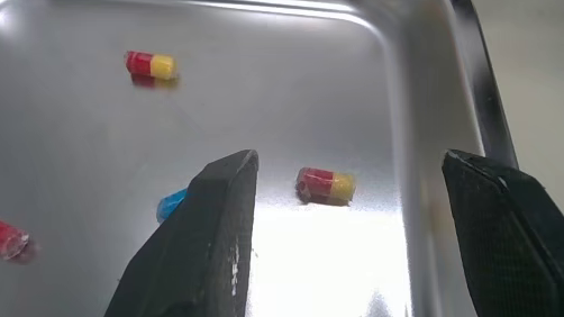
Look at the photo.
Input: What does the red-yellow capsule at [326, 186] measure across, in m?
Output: 0.011 meters.
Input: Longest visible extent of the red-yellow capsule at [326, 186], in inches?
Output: 0.7 inches.
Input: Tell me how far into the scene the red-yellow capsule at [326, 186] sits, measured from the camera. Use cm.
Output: 13.6 centimeters.
